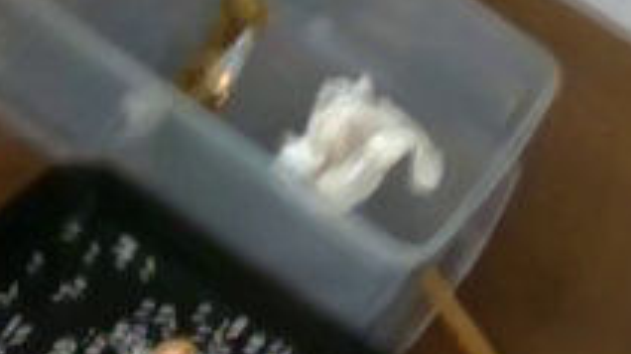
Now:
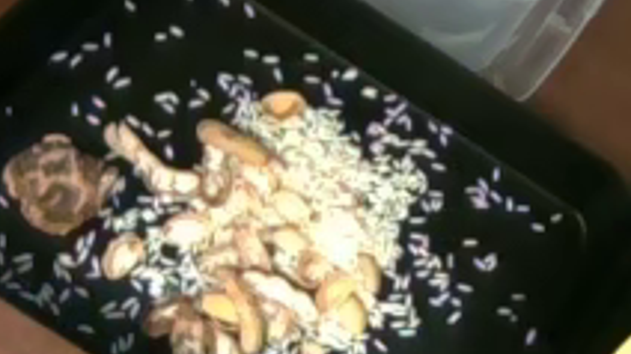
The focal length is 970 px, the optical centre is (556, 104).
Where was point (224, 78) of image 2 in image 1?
[121, 327]
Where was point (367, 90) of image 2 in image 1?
[254, 339]
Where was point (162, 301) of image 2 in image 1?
out of view
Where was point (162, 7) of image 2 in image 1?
[68, 260]
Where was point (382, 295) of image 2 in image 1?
out of view
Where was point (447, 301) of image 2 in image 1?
out of view
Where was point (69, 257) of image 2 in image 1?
out of view
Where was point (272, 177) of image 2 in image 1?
out of view
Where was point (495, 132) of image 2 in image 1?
out of view
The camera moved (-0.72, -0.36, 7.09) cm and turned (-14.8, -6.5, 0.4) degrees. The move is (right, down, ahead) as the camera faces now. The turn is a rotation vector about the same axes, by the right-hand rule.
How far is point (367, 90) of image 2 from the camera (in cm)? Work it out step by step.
Same point in image 1: (254, 339)
Lens distortion: small
With the camera's turn undone = (254, 339) rotated by (14.8, 6.5, -0.4) degrees = (379, 82)
Parallax in x = 379 - 367 = 12 px
Pixels from centre = 379 - 556 = -177 px
Depth = (focal length * move right - pixels from centre * move ahead) / parallax = (970 * (-0.72) - (-177) * 7.09) / 12 = (-698.4 - (-1254.93)) / 12 = 556.53 / 12 = 46.4 cm
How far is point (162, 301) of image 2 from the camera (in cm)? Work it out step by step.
Same point in image 1: out of view, so can't triangulate
Depth ≈ 39.2 cm
